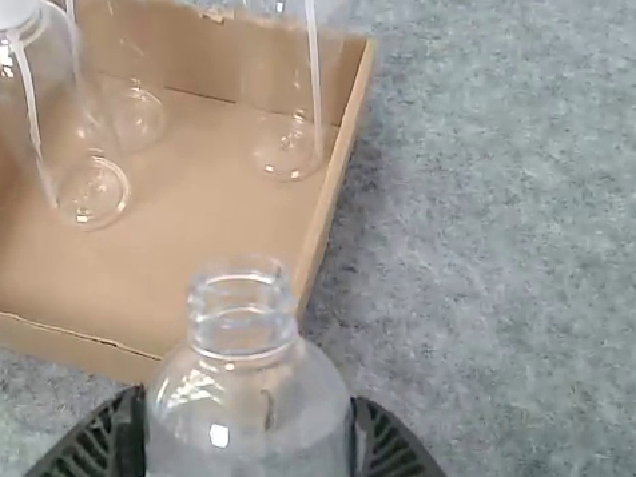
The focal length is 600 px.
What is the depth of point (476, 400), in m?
0.238
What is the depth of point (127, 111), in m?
0.301
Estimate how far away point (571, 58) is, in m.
0.319
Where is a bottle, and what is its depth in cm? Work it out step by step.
Pixel: (247, 405)
Edges: (146, 450), (347, 444)
Size in pixels = √((347 − 146)² + (450 − 444)²) = 201 px
True size ≈ 4.4 cm
Depth = focal length × true size / size in pixels = 600 × 4.4 / 201 = 13.1 cm
